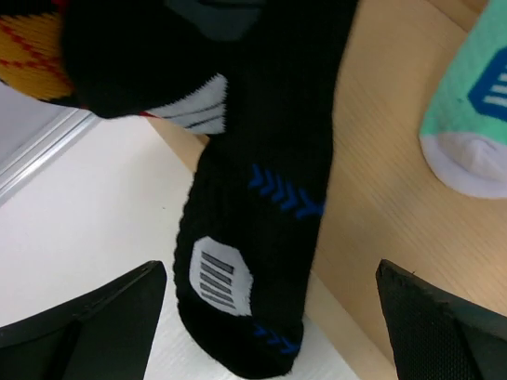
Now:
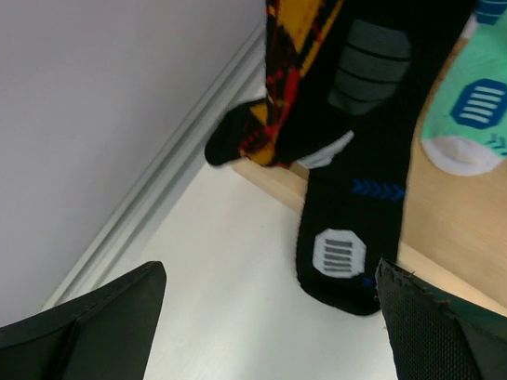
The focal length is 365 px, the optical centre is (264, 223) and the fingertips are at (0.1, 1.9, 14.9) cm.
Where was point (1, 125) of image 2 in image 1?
out of view
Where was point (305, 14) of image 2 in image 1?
out of view
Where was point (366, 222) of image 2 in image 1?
[257, 243]
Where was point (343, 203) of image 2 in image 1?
[232, 201]
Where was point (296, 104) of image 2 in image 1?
out of view
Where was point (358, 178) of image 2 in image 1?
[258, 165]
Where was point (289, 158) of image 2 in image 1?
[118, 107]
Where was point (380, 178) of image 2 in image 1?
[284, 173]
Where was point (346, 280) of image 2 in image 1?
[232, 318]
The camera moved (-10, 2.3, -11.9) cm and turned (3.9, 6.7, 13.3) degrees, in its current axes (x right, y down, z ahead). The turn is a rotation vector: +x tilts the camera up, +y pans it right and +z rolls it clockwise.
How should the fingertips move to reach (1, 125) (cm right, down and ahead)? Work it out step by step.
In image 1: out of view, so can't triangulate
Estimated depth ~ 25.2 cm
Right of the camera ~ -18.4 cm
Down from the camera ~ -6.9 cm
From the fingertips = (right, down, depth) - fingertips = (-18.4, -6.9, 25.2) - (0.1, 1.9, 14.9) = (-18.5, -8.8, 10.3) cm
If I closed now, would that point be between the fingertips? no
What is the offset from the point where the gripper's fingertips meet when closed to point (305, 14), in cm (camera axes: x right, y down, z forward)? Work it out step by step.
In image 1: out of view, so can't triangulate
Estimated depth ~ 17.6 cm
Right of the camera = (x - centre x) * depth / focal length = (305 - 264) * 17.6 / 365 = 2.0 cm
Down from the camera = (y - centre y) * depth / focal length = (14 - 223) * 17.6 / 365 = -10.1 cm
From the fingertips = (right, down, depth) - fingertips = (2.0, -10.1, 17.6) - (0.1, 1.9, 14.9) = (1.9, -12.0, 2.7) cm
If I closed now, would that point be between the fingertips? no
